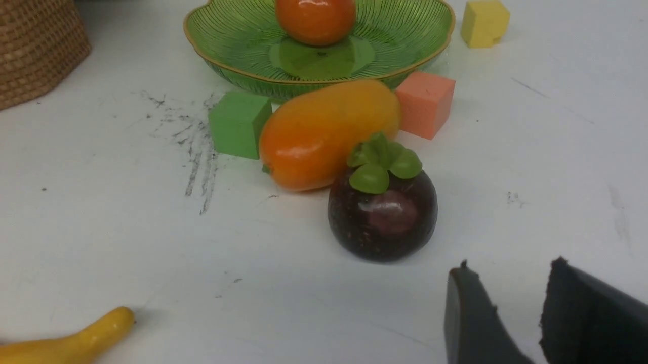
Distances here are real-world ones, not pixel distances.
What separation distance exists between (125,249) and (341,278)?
0.134 m

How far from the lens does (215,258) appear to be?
27.7 centimetres

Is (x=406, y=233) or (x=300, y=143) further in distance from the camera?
(x=300, y=143)

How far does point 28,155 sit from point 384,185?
0.285m

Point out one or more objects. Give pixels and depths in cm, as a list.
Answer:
- mango (324,132): 28.1 cm
- green plate (228,45): 45.8 cm
- persimmon (315,19): 44.1 cm
- banana (66,344): 21.5 cm
- mangosteen (383,211): 23.8 cm

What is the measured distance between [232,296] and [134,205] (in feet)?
0.350

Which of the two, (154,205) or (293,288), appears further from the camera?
(154,205)

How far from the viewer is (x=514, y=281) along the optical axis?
26.2 centimetres

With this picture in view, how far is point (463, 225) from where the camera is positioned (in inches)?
11.56

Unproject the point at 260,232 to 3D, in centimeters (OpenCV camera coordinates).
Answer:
(-4.7, 2.7, 29.2)

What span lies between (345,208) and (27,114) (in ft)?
1.028

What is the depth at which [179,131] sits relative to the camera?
372mm

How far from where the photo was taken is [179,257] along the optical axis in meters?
0.278

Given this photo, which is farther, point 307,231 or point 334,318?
point 307,231

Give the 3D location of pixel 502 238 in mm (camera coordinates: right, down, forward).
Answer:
(104, 30, 285)

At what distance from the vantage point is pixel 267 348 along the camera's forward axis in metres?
0.234

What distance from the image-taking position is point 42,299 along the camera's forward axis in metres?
0.258

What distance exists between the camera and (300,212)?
0.998 feet
